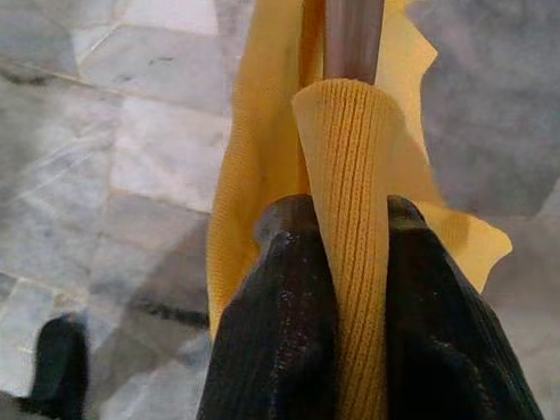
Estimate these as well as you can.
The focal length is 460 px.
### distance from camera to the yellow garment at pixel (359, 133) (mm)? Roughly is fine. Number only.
72

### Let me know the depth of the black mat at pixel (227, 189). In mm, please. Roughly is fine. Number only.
Not visible.

